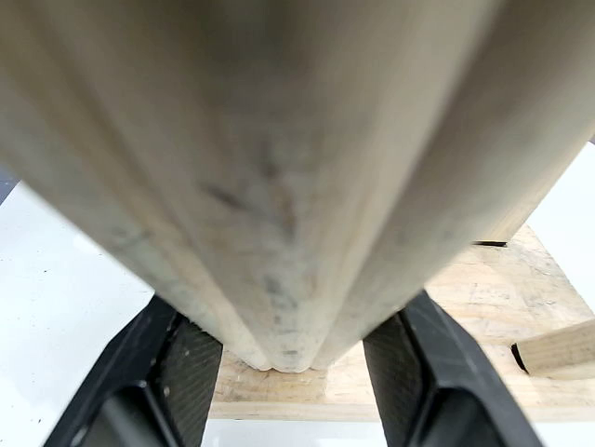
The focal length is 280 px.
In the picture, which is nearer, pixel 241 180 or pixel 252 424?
pixel 241 180

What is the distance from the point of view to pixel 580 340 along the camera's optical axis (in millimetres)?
112

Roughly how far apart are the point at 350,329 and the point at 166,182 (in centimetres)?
5.4

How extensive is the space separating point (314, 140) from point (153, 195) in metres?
0.025

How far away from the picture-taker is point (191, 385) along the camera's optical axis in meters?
0.066

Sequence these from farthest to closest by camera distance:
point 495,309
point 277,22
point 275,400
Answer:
point 495,309 > point 275,400 > point 277,22

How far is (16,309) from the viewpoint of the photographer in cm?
15.5

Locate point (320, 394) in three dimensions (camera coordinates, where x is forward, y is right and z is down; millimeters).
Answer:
(109, 10, 59)

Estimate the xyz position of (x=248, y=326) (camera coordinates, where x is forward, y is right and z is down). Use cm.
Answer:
(6.7, -1.1, 2.0)

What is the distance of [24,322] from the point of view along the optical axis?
0.149m

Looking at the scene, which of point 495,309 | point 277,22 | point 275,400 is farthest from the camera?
point 495,309

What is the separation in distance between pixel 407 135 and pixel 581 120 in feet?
0.068

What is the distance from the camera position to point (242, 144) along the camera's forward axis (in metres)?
0.036

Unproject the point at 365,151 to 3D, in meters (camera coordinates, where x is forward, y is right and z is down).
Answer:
(0.037, 0.009, -0.012)

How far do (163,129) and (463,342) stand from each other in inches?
2.67

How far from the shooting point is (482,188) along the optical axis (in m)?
0.040

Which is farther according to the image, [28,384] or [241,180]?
[28,384]

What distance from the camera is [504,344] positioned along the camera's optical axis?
13.9 cm

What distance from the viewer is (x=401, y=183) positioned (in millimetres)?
41

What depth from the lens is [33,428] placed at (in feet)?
0.376

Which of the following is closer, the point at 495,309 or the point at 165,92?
the point at 165,92

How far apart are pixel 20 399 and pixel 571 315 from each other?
27.5cm
